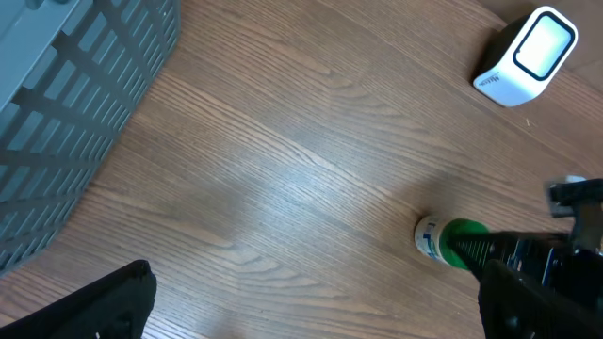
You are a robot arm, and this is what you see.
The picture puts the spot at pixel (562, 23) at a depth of 44.5cm.
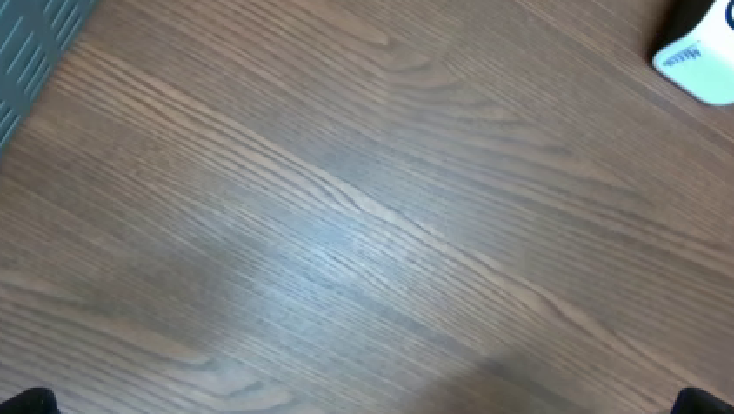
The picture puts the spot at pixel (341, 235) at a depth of 43.4cm.
